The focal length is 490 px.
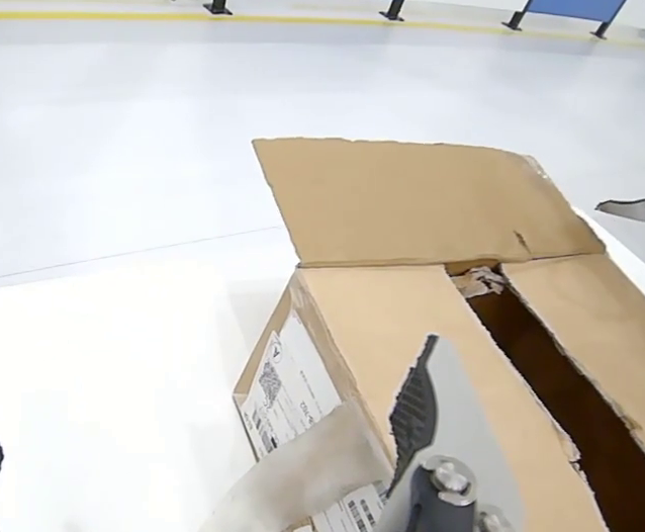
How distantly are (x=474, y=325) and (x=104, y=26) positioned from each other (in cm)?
268.8

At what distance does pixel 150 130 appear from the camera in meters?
1.85

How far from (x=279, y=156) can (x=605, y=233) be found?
74.1 cm

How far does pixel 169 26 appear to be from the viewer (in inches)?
102.35

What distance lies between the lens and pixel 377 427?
0.836 feet

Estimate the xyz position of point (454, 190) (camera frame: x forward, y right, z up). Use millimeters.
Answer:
(427, 99, 58)

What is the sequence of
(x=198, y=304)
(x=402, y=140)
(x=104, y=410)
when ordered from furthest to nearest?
(x=402, y=140) > (x=198, y=304) > (x=104, y=410)

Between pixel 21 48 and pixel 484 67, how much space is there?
2.80 meters

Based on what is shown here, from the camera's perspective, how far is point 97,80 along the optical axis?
78.44 inches

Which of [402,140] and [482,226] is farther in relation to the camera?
[402,140]

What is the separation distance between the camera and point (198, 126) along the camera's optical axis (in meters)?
1.99

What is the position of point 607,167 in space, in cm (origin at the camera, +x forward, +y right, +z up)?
(297.4, 143.0, 49.6)

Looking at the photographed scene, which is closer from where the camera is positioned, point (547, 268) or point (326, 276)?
point (326, 276)

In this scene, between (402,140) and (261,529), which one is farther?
(402,140)

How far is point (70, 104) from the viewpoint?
1.80 m

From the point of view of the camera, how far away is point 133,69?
7.100 feet

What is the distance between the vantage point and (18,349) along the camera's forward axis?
1.188 ft

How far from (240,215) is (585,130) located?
2406 mm

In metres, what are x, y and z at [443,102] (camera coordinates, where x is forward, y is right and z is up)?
(2.936, 0.619, 0.863)

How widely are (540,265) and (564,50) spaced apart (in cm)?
466.1

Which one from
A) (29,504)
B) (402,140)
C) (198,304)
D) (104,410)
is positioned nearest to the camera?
(29,504)

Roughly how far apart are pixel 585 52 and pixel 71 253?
4.61 m

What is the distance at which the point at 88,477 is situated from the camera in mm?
315
